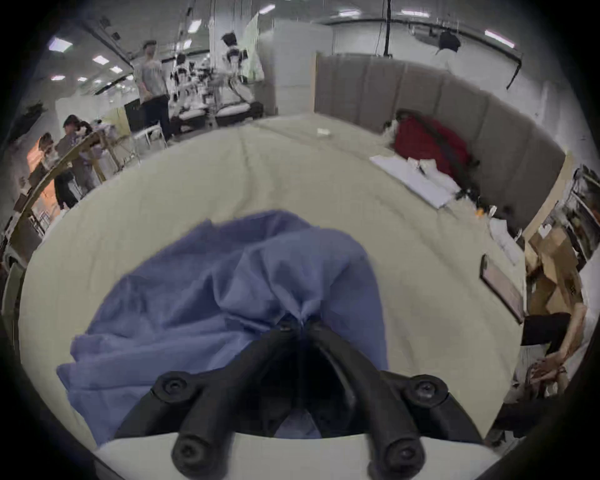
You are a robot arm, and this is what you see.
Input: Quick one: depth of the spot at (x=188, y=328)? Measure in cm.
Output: 13.5 cm or so.
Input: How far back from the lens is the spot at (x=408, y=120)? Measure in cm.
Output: It's 40.2 cm away.
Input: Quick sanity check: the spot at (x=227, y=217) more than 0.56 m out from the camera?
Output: No
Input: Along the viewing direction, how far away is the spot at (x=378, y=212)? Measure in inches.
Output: It's roughly 10.9 in from the lens.
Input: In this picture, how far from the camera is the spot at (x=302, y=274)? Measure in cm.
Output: 12.7 cm, roughly.
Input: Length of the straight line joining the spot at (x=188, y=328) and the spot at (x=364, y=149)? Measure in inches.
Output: Around 22.1 in.
